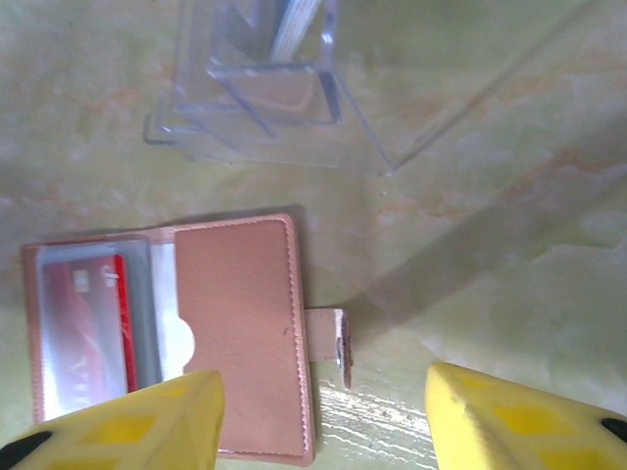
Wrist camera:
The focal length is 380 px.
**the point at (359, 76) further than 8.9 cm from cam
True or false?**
true

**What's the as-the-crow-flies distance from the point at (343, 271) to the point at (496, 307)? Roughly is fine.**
6 cm

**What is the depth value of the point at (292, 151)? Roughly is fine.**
17 cm

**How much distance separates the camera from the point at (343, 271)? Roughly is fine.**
16 cm

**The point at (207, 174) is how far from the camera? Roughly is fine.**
18 cm

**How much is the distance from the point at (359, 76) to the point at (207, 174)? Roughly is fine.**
8 cm

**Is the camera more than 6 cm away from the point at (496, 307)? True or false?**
true

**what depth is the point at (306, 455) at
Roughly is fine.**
16 cm

